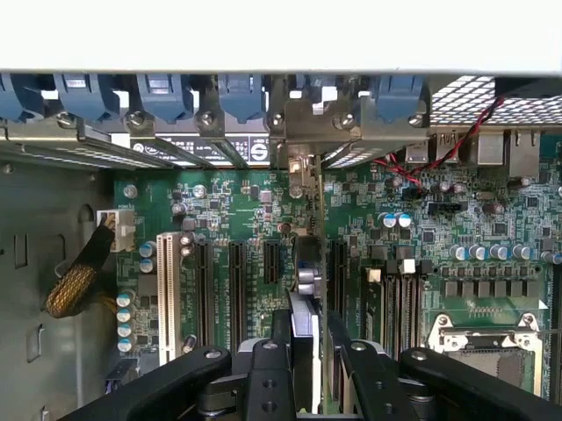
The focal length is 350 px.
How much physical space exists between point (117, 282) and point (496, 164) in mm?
229

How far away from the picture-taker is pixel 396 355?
0.699ft

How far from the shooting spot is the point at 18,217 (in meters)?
0.141

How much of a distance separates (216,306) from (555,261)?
211mm

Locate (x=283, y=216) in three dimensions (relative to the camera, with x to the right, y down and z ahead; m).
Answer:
(0.002, 0.001, 0.211)

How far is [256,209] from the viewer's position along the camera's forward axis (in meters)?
0.211

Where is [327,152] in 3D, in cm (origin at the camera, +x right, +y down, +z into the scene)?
(1.7, -2.3, 12.7)

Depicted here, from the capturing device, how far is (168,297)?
20.1 centimetres

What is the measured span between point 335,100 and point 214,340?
0.548ft

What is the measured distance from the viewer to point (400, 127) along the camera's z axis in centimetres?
10.1

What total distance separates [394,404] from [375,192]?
0.502 feet

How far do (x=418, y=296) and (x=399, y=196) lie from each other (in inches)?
2.51

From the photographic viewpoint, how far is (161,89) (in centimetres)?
8.6

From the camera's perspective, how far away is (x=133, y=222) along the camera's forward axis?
208 mm

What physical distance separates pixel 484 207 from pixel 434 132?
0.064 m

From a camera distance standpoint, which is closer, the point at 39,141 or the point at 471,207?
the point at 39,141

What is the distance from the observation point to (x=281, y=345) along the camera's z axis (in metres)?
0.109

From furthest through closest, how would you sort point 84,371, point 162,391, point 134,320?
1. point 134,320
2. point 84,371
3. point 162,391

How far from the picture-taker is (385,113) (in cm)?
9.3

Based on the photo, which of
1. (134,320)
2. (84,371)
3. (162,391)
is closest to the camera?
(162,391)

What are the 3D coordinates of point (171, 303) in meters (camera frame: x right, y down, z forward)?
(-0.063, 0.052, 0.201)

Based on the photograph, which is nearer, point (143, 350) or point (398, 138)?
point (398, 138)
